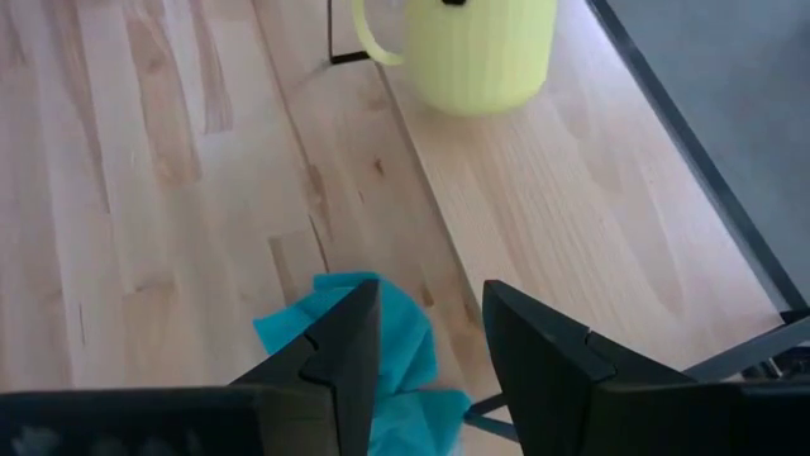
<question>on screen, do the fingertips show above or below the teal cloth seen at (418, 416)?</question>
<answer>In the image, the fingertips are above the teal cloth seen at (418, 416).</answer>
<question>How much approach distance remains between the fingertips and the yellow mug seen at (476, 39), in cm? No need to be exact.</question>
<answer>The yellow mug seen at (476, 39): 13cm.</answer>
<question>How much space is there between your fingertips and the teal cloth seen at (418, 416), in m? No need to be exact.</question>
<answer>Approximately 0.26m.</answer>
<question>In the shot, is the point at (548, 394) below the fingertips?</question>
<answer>Yes.</answer>
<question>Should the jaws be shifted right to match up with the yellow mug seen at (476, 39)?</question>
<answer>yes</answer>
